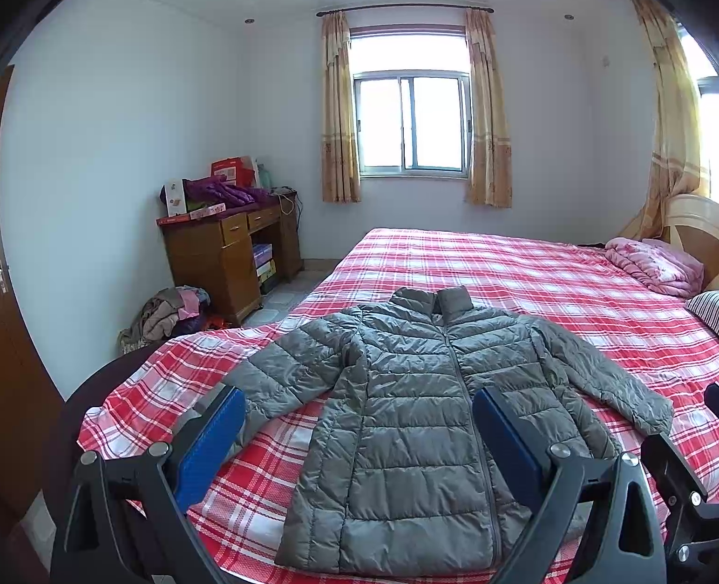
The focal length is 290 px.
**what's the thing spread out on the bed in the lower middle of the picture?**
a grey puffer jacket

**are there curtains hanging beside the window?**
yes, there are

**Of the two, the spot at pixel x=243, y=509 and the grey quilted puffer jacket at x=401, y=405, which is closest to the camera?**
the spot at pixel x=243, y=509

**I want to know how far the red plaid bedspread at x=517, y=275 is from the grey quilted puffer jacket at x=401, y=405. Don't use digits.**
seven hundred ninety-eight millimetres

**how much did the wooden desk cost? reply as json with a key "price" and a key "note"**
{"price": null, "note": "can't tell the price from a photo"}

